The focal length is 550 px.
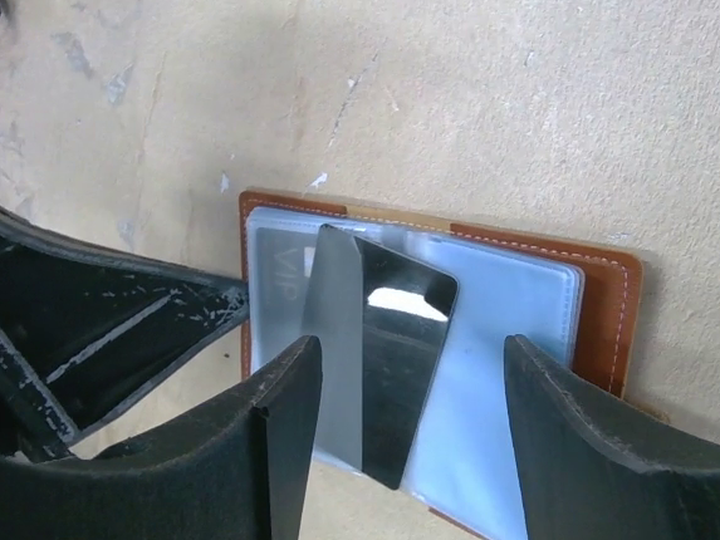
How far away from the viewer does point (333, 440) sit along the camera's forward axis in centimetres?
20.6

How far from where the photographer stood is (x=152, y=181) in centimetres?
27.0

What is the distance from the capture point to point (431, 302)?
0.552 feet

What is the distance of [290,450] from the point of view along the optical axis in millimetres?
112

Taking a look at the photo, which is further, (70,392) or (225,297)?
(225,297)

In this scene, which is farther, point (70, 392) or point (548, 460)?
point (70, 392)

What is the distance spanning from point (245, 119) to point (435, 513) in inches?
6.61

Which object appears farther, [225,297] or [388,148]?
[225,297]

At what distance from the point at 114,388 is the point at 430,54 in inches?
6.00

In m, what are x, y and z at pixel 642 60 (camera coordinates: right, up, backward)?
(0.070, 0.052, -0.131)

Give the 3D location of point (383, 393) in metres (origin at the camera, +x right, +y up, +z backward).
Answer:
(0.009, -0.043, -0.187)

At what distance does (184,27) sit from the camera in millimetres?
238

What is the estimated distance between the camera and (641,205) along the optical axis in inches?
5.35

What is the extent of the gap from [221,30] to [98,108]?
101 millimetres

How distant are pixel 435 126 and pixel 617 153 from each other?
5.7cm

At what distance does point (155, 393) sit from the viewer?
30.7 cm

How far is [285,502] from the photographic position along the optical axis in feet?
0.354

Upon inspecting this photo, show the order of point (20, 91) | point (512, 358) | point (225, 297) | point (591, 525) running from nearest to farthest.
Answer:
point (591, 525) < point (512, 358) < point (225, 297) < point (20, 91)

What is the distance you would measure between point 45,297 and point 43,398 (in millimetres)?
32

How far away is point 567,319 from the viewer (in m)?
0.141

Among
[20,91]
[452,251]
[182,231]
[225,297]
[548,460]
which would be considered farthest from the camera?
[20,91]

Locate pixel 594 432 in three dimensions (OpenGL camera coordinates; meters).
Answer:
(0.035, -0.024, -0.077)

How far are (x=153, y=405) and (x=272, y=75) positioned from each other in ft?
0.641
